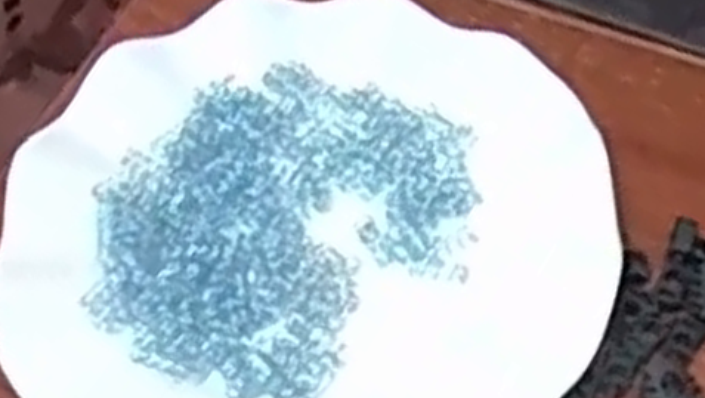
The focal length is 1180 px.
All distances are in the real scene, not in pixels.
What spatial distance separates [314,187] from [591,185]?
0.091 meters

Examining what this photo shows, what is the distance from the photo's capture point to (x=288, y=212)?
38.1 centimetres

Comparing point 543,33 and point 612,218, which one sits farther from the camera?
point 543,33

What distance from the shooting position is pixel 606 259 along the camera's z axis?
353 millimetres

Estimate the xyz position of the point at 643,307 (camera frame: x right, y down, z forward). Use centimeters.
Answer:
(9.1, 3.4, 36.4)

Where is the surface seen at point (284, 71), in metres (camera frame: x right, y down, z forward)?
(-0.023, -0.044, 0.408)

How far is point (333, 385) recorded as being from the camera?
351 mm

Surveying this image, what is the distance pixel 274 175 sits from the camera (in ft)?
1.276

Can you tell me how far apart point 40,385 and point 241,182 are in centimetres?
9.2

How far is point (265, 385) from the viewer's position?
349mm

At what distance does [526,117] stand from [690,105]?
74 millimetres

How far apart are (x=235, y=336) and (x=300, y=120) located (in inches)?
3.28

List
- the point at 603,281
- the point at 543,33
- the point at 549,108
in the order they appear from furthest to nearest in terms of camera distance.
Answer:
the point at 543,33 > the point at 549,108 > the point at 603,281

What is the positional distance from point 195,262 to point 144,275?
0.016m

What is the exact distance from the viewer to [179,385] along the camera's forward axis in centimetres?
34.7

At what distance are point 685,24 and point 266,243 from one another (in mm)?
174

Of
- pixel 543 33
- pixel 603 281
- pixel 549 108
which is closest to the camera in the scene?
pixel 603 281

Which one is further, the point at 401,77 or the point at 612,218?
the point at 401,77

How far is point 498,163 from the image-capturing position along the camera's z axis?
387 mm

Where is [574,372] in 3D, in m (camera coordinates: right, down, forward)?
(0.064, 0.050, 0.335)

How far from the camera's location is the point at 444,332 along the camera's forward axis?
0.358 m

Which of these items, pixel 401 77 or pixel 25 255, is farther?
pixel 401 77

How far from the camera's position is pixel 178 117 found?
15.51 inches
